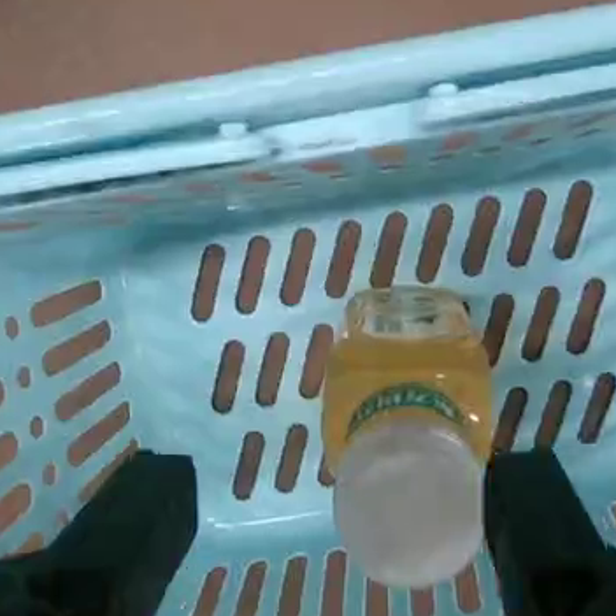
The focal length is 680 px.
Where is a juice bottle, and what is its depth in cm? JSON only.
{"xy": [401, 422], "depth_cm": 18.8}
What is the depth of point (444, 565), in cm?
17.2
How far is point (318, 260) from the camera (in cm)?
32.3
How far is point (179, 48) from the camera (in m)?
0.311
